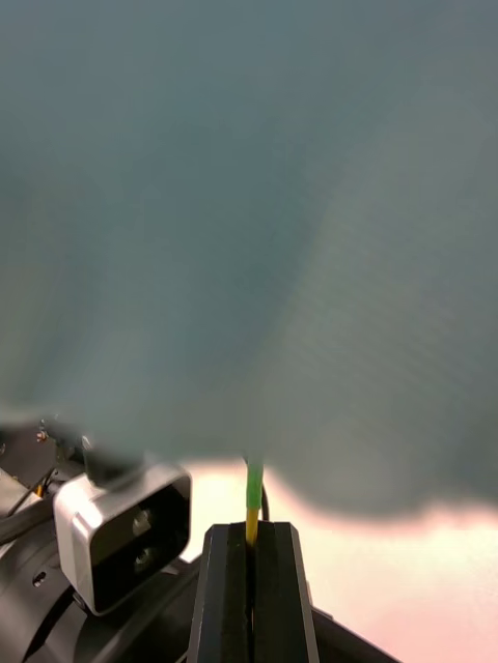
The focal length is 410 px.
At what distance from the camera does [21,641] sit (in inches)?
6.53

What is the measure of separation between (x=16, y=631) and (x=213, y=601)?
14.5 centimetres

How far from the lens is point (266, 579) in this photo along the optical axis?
86 mm

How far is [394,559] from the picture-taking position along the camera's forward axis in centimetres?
34.8

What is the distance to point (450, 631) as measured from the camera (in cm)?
29.7

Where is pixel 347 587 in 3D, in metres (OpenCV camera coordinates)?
(0.093, 0.230, 0.363)

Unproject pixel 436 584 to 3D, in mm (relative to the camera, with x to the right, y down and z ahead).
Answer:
(152, 199, 318)

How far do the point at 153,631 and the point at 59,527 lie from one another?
0.169 feet

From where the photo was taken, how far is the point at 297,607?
0.080m

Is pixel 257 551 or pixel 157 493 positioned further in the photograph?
pixel 157 493

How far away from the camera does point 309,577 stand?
1.286 feet

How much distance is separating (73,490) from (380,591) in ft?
1.051

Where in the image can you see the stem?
(252,501)

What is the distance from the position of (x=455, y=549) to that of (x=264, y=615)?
317mm

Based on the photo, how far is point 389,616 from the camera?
0.328 m

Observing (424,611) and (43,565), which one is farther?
(424,611)

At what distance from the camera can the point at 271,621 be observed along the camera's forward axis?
0.077m
